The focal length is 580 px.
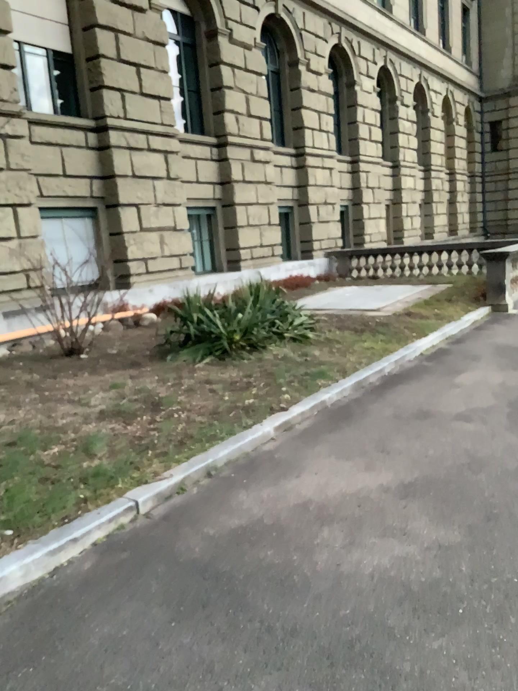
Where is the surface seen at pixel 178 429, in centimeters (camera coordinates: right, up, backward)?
(-61, -70, -443)

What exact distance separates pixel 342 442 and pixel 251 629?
2.12 m

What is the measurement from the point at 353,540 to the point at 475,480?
1.02m

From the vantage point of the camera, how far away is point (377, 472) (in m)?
3.73

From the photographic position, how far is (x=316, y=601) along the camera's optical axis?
2.47 meters

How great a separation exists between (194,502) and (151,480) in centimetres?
33

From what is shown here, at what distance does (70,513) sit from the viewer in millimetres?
3213

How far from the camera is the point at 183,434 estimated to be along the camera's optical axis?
4.33 m

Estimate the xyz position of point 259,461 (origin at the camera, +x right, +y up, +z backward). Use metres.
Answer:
(0.01, -0.86, -4.02)

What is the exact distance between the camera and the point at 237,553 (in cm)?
288

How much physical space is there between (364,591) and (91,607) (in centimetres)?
120

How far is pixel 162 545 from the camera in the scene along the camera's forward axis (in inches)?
118

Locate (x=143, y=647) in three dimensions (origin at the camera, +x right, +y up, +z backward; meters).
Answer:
(-0.45, -1.21, -2.26)

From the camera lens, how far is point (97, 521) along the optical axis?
315 cm

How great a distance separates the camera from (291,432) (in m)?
4.60

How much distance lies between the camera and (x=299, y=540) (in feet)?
9.76

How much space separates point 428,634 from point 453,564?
0.51 meters
